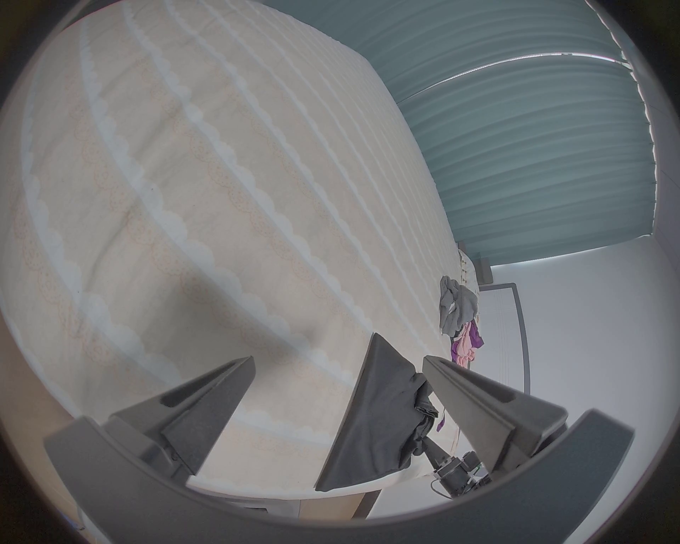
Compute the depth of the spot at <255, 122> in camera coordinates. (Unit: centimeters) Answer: 15.3 cm.
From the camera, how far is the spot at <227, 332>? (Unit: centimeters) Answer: 12.0 cm or so.
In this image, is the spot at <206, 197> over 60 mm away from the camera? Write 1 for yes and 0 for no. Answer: 1
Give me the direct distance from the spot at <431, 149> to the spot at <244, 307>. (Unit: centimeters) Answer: It's about 163.9 cm.
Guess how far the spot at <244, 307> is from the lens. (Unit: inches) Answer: Its depth is about 5.3 in.
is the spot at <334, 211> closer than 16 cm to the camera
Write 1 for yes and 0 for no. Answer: 0
